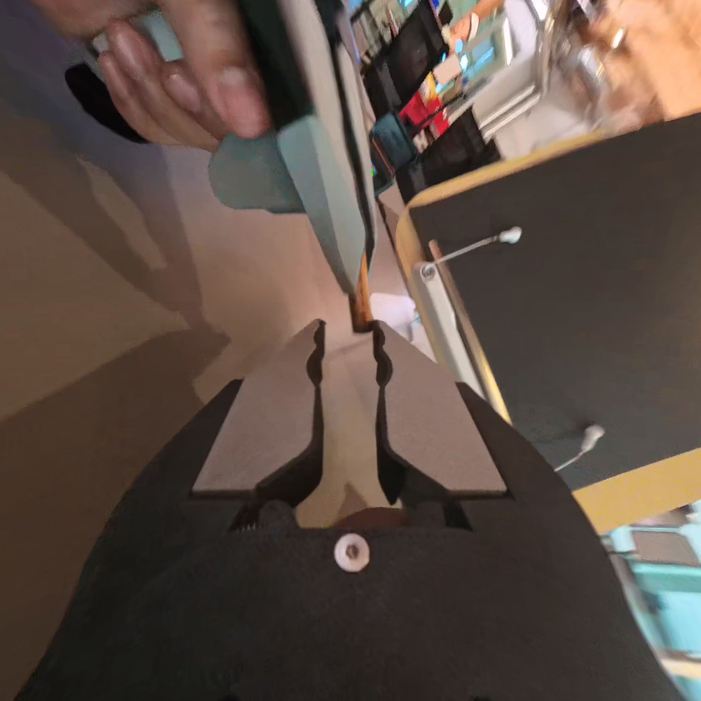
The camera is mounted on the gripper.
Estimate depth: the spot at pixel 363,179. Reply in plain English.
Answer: The distance from the camera to the spot at pixel 363,179 is 13.0 cm.
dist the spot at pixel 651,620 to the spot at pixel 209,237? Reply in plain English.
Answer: Measured point to point, the spot at pixel 651,620 and the spot at pixel 209,237 are 670.2 cm apart.
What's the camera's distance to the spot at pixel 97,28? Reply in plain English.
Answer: The depth of the spot at pixel 97,28 is 11.2 cm.
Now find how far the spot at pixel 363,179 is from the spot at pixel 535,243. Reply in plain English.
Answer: In the real scene, the spot at pixel 535,243 and the spot at pixel 363,179 are separated by 21.0 cm, point to point.
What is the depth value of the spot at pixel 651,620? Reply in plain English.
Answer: The range from the camera to the spot at pixel 651,620 is 395.2 cm.
